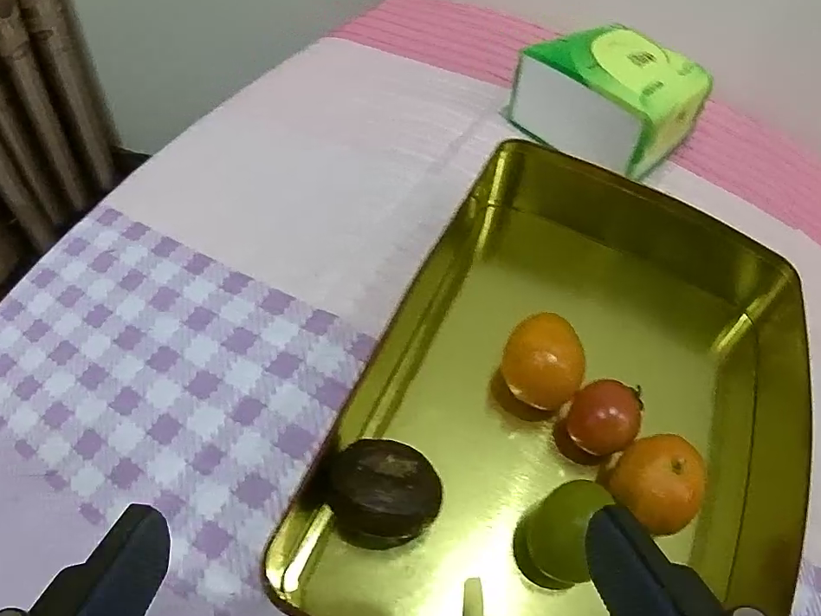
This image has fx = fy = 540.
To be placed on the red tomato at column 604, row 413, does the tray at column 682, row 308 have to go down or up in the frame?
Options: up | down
down
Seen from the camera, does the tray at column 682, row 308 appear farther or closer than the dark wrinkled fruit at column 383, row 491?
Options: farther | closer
farther
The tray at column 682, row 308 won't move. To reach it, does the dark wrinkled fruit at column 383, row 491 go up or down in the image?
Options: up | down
up
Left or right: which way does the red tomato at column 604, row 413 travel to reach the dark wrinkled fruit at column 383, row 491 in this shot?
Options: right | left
left
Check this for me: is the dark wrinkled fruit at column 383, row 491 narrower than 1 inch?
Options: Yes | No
No
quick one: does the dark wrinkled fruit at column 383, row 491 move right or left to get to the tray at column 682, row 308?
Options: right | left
right
